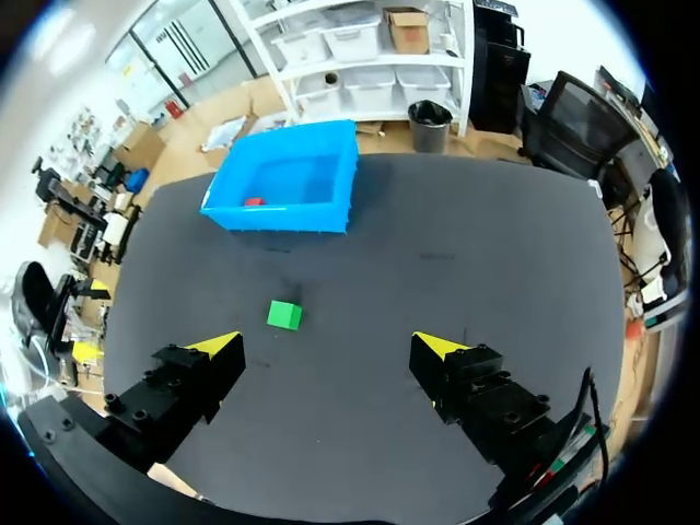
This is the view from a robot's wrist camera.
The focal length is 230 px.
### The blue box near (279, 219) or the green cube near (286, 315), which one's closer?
the green cube

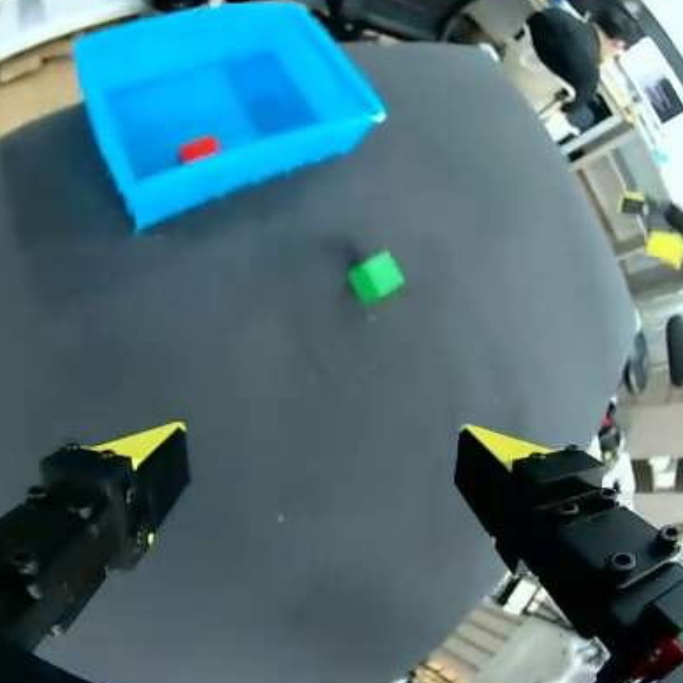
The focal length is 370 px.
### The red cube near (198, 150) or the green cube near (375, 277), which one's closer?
the red cube

